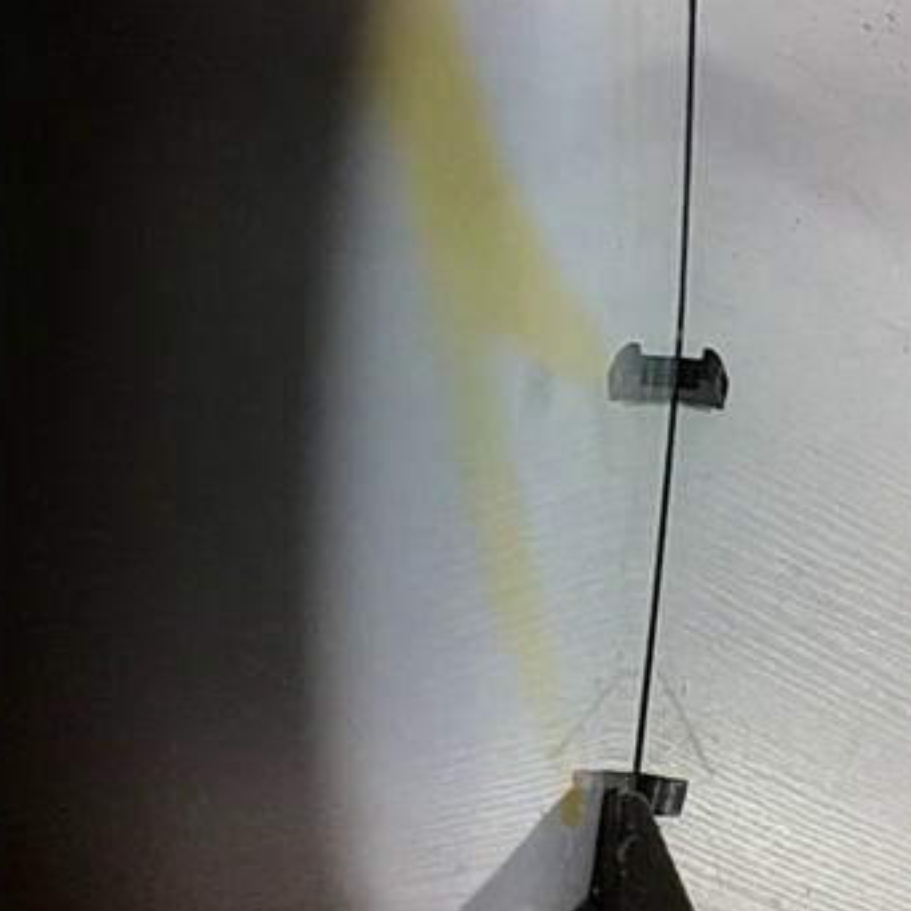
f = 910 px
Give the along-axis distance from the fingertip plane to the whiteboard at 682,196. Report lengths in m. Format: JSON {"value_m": 0.318}
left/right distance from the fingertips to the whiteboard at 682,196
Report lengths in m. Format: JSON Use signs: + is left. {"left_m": -0.043}
